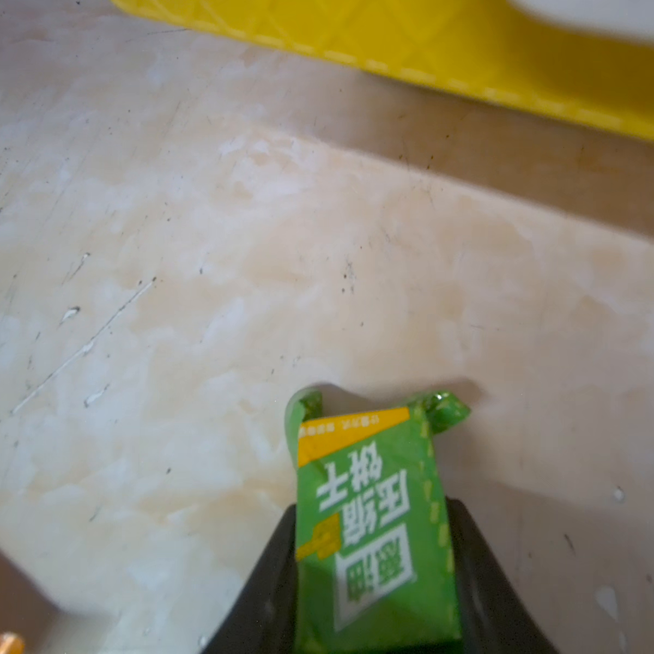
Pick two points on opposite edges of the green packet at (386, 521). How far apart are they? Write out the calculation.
Physical span ≈ 3.1 cm
Opposite edges: (296, 521), (447, 521)
Apparent span = 447 - 296 = 151 px
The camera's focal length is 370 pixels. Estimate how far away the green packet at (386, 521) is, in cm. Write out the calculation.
Distance from the camera = focal length · physical span / apparent span = 370 · 3.1 / 151 = 7.6 cm
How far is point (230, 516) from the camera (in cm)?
10.3
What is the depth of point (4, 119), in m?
0.182
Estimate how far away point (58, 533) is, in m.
0.104
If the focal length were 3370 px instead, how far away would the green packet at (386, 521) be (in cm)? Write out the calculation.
Distance from the camera = focal length · physical span / apparent span = 3370 · 3.1 / 151 = 69.2 cm
